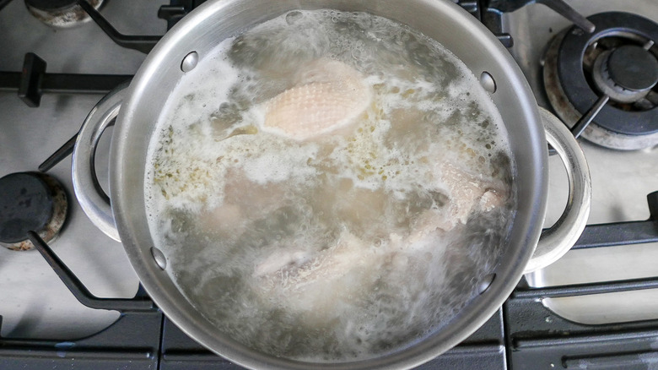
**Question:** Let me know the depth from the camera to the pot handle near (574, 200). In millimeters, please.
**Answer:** 415 millimeters

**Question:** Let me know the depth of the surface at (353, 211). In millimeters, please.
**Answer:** 485 millimeters

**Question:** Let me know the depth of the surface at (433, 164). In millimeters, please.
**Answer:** 489 millimeters

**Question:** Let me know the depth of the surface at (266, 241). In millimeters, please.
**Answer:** 481 millimeters

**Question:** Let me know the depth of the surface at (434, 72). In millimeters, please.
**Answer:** 505 millimeters

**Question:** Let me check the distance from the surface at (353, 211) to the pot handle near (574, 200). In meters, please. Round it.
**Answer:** 0.15 meters

